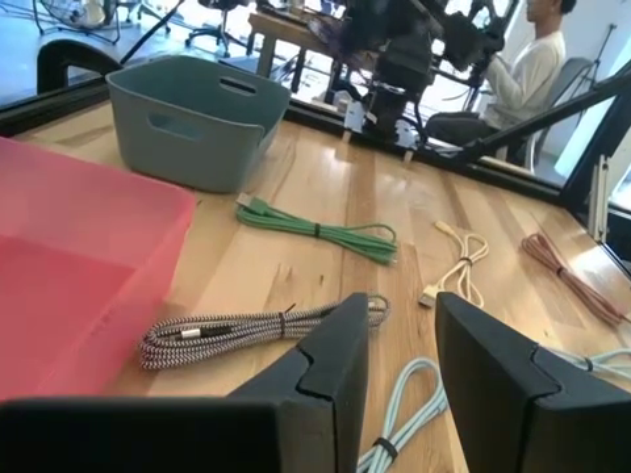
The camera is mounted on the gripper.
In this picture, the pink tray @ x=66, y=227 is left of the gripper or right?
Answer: Left.
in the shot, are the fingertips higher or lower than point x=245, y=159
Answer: Lower.
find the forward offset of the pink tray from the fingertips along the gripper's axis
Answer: Approximately 157 mm.
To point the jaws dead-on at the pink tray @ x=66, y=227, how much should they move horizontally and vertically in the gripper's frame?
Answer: Left: 201 mm; down: 28 mm.
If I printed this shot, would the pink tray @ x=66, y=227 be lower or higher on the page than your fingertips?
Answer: Higher.
